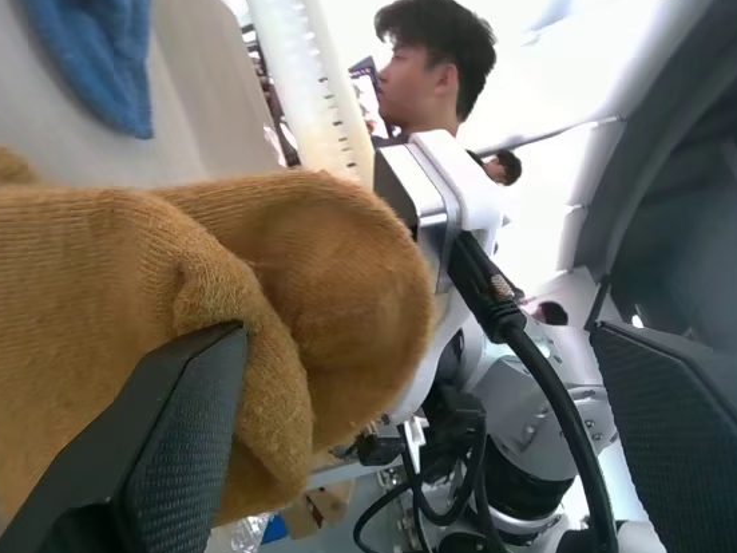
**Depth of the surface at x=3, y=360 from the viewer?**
Roughly 10 centimetres.

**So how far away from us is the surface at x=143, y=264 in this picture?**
9 centimetres or so.

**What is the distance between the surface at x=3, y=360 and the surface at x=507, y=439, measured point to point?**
That's roughly 24 centimetres.

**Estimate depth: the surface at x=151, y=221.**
Around 9 centimetres.

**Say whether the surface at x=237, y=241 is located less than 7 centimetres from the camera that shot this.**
No.

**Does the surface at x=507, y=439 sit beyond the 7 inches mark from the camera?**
Yes.

